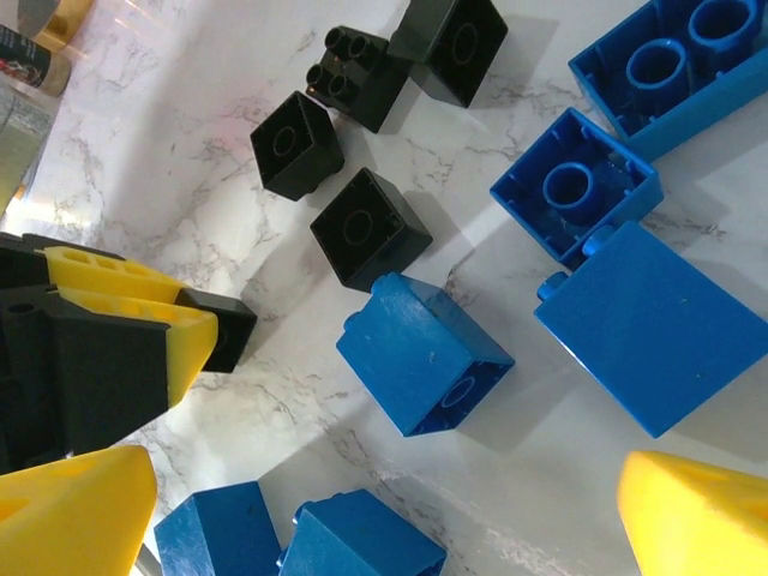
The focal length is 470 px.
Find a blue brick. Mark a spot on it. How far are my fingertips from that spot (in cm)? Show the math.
Where the fingertips would meet: pixel (386, 474), depth ≈ 9.3 cm
Blue brick: pixel (423, 354), depth ≈ 13.3 cm
Ahead = object depth − fingertip depth = 13.3 − 9.3 = 4.0 cm
Right of the fingertips ≈ 1.0 cm
Down from the fingertips ≈ -1.8 cm
Total distance = √(ahead² + right² + down²) = √(4.0² + 1.0² + (-1.8)²) = 4.5 cm
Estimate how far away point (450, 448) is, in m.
0.158
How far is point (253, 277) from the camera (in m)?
0.230
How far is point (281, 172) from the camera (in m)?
0.194
